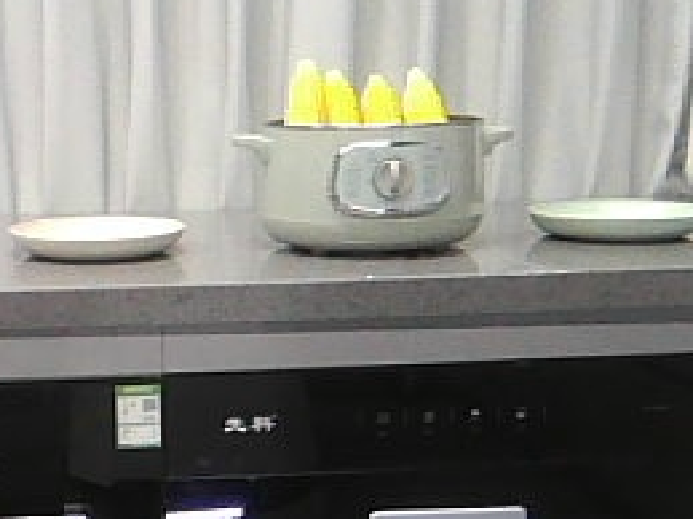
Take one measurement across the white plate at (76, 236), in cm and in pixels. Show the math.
True size ≈ 17.2 cm
Edges: (14, 236), (177, 236)
Size in pixels = 177 - 14 = 163 px
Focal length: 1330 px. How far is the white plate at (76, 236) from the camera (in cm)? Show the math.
Depth = focal length * true size / size in pixels = 1330 * 17.2 / 163 = 140.3 cm
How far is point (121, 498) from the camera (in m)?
1.320
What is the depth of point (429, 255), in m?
1.379
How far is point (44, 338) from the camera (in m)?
1.269
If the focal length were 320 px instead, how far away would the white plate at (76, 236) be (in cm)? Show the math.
Depth = focal length * true size / size in pixels = 320 * 17.2 / 163 = 33.8 cm
